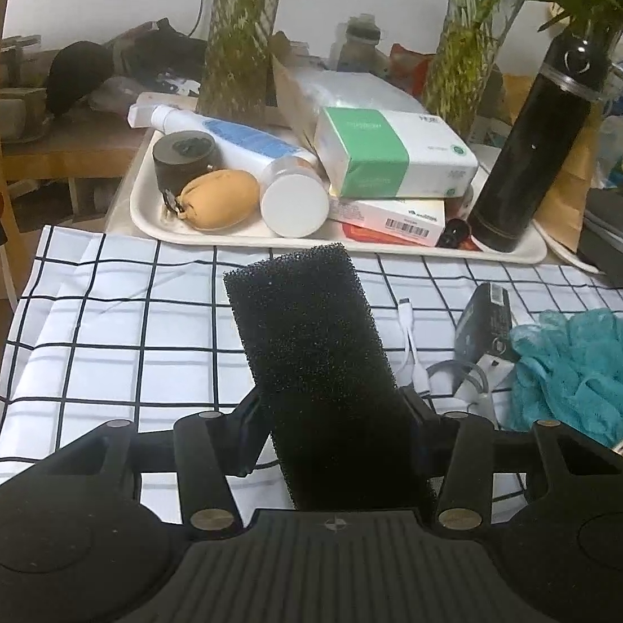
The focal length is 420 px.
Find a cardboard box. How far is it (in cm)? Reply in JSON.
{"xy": [374, 153], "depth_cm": 32.6}
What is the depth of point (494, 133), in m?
0.757
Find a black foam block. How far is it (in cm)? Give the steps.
Position in the image: (321, 370)
Endpoints: (271, 411), (391, 374)
Size in the image = √((391 - 271)² + (411 - 374)²) = 126 px
Real size ≈ 3.7 cm
Depth = focal length × real size / size in the image = 420 × 3.7 / 126 = 12.3 cm
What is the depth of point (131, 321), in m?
0.250
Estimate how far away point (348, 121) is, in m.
0.347
